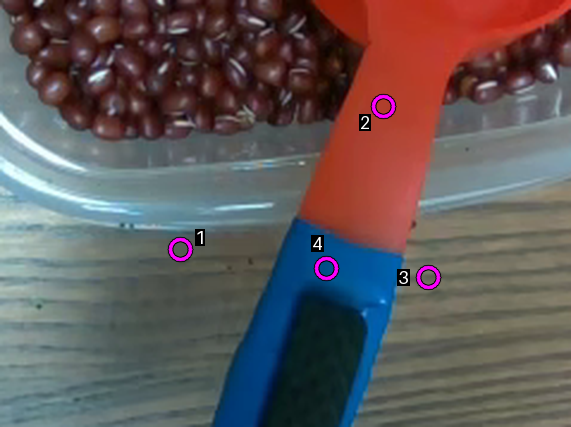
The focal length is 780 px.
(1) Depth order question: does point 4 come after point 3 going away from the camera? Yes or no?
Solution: no
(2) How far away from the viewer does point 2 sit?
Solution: about 13.9 cm
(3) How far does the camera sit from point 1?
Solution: about 21.4 cm
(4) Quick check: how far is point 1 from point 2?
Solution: about 9.3 cm
